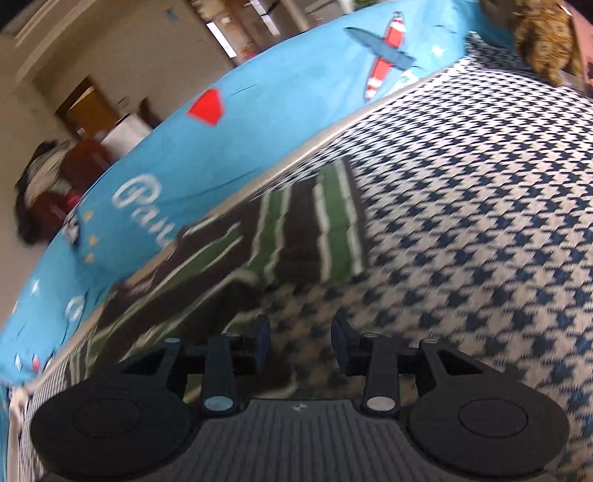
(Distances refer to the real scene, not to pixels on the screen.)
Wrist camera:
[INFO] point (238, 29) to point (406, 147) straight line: 456 cm.
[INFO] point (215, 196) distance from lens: 42 cm.
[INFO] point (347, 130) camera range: 38 cm.
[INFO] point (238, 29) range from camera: 312 cm.
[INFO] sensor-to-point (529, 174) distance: 18 cm.
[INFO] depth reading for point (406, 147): 29 cm.
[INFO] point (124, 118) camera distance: 151 cm.
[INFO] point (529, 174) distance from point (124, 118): 218 cm.
